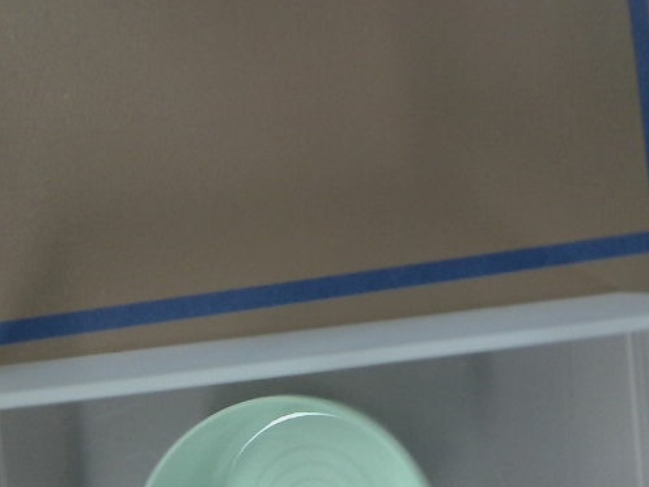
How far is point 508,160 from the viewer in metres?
0.274

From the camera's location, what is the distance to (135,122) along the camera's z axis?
0.269 metres

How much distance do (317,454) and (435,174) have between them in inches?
5.31

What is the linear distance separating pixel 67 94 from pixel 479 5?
18.7 cm

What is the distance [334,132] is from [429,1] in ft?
0.243

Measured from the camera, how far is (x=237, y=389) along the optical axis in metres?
0.271

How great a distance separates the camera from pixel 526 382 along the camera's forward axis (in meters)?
0.275

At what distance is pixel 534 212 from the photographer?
0.901 feet

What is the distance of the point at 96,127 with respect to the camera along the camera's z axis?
26.8cm

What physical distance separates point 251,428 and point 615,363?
0.549 feet

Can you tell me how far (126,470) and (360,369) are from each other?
11.0 cm

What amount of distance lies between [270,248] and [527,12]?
6.29 inches

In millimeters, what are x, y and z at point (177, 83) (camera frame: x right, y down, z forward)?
(-65, -71, 269)

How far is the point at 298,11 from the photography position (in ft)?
0.885

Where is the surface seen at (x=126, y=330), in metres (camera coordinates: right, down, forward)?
(-0.086, 0.038, 0.270)

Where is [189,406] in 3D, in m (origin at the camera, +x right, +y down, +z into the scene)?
(-0.059, 0.071, 0.271)

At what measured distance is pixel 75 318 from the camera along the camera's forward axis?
269mm

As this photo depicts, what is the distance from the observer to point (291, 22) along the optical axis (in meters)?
0.270
